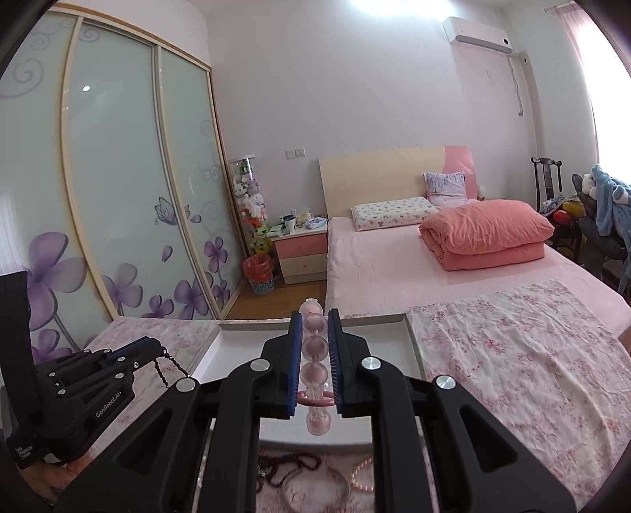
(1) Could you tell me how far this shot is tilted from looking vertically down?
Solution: 69 degrees
